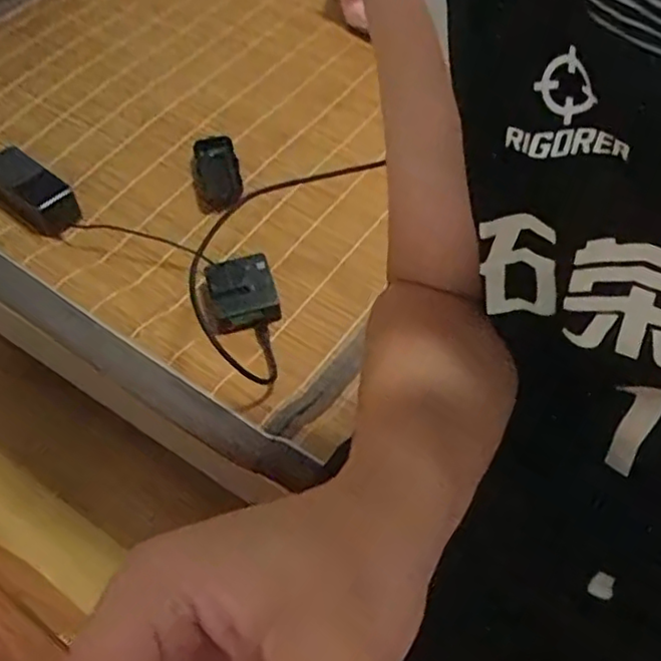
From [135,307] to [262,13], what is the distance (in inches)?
23.17

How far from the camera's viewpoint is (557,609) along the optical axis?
1.404 feet

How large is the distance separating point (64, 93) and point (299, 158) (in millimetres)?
380

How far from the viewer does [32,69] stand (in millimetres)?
1018

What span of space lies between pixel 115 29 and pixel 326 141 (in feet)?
1.415

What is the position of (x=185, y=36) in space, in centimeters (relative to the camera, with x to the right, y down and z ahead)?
(-22.6, -45.6, 104.3)

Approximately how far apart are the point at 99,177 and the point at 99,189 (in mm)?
26

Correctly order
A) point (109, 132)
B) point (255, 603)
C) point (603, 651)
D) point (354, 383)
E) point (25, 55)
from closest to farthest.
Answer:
point (255, 603)
point (603, 651)
point (354, 383)
point (109, 132)
point (25, 55)

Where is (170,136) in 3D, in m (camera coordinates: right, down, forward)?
(-0.218, -0.263, 0.912)

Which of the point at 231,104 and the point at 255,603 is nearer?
the point at 255,603

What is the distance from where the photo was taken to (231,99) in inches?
37.63

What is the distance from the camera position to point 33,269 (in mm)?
802

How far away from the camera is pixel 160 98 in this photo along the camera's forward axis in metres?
0.959

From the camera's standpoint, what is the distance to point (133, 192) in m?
0.854

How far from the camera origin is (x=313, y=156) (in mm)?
867

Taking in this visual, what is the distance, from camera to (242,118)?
0.918m

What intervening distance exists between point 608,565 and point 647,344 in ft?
0.631

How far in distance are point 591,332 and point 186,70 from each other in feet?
2.773

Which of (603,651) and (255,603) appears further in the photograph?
(603,651)

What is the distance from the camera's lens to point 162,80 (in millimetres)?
978

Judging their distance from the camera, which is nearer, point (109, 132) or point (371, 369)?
point (371, 369)

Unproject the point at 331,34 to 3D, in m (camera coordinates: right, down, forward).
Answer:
(0.002, -0.450, 1.022)

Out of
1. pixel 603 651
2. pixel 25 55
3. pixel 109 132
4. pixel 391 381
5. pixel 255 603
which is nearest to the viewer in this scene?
pixel 255 603
